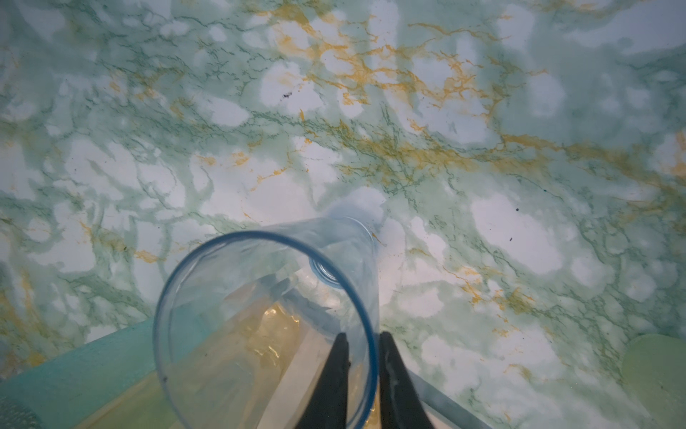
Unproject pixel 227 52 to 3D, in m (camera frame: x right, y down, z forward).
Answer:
(-0.122, -0.139, 0.228)

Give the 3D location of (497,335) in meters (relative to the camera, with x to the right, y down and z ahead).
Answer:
(0.126, 0.105, 0.214)

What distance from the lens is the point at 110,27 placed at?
241mm

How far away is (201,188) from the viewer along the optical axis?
24.1cm

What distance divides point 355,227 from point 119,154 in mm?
259

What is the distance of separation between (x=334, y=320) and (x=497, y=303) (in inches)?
5.82

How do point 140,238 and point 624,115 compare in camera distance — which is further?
point 140,238

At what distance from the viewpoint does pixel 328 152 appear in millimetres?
222

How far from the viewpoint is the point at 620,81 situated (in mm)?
190

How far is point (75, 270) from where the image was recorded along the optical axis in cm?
26.9

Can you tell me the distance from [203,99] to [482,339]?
0.336 metres

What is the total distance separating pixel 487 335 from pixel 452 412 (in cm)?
7.6

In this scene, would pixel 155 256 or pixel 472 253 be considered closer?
pixel 472 253

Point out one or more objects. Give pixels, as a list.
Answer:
- pale blue glass [259, 315]

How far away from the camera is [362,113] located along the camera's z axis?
0.216 meters

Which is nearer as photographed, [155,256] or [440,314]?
[440,314]

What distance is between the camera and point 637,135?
0.627 feet

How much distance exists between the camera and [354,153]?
220 mm
